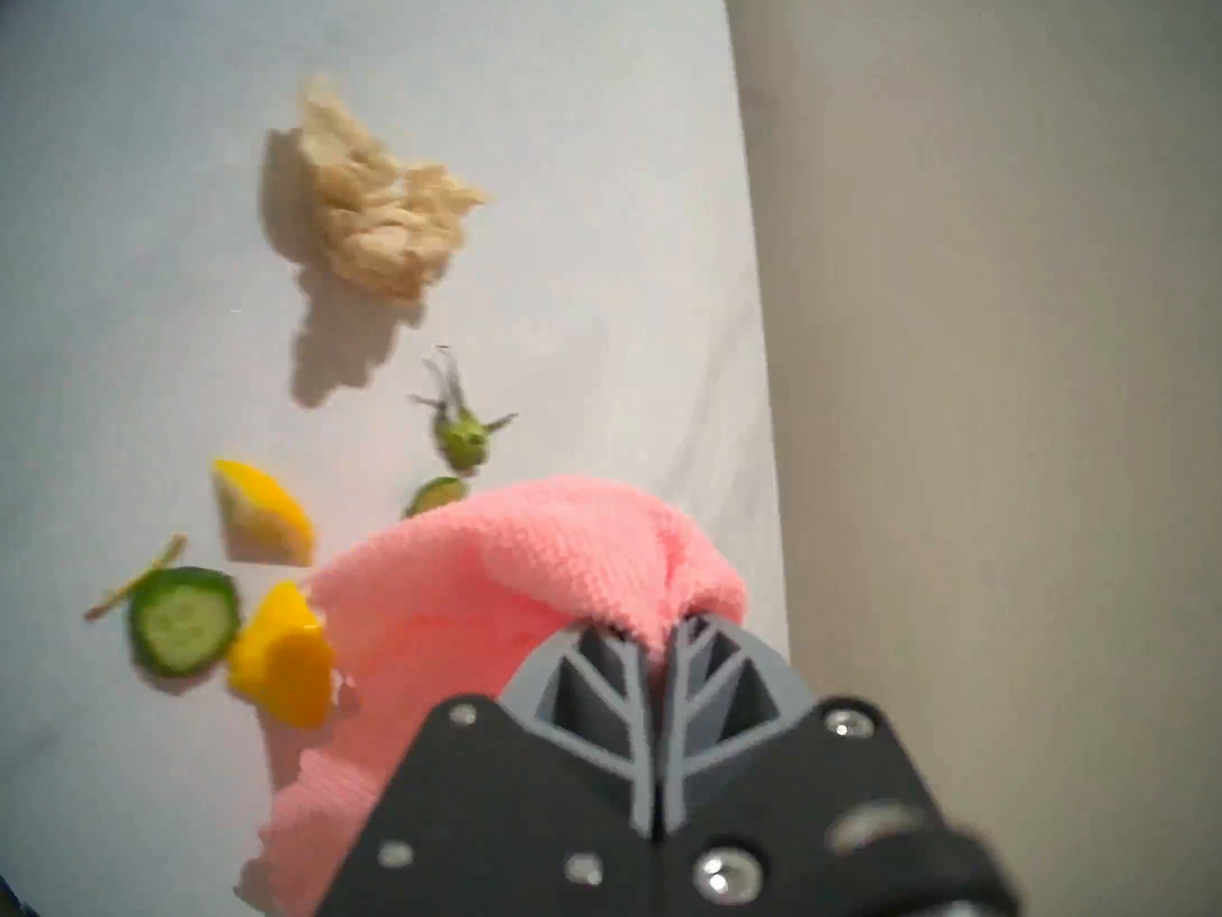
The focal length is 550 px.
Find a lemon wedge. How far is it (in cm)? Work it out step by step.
Position in the image: (266, 516)
Edge pixels: (242, 537), (284, 487)
Span in pixels = √((284 − 242)² + (537 − 487)²) = 65 px
Physical span ≈ 1.7 cm
Distance = focal length × physical span / span in pixels = 550 × 1.7 / 65 = 14.4 cm
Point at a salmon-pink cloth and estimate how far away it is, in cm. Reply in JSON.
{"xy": [436, 609], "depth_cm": 12.6}
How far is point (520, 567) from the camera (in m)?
0.110
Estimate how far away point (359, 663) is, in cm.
14.2
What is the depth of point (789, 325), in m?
0.856
